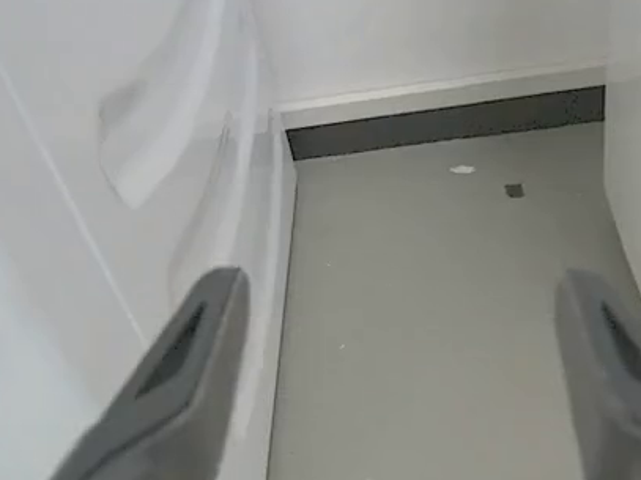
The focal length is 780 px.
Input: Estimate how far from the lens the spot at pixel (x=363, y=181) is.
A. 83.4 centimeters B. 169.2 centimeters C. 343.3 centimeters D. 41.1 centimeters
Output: A
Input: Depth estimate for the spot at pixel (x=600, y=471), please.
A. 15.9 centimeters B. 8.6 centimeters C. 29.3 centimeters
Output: B
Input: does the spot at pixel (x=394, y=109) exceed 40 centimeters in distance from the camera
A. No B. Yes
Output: B
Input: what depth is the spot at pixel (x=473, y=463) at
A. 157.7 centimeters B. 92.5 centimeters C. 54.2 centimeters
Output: C
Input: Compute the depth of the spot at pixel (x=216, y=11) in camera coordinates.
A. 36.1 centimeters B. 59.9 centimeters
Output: B
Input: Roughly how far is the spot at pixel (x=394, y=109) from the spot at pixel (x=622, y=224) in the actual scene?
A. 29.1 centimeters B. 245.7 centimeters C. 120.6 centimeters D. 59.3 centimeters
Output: A
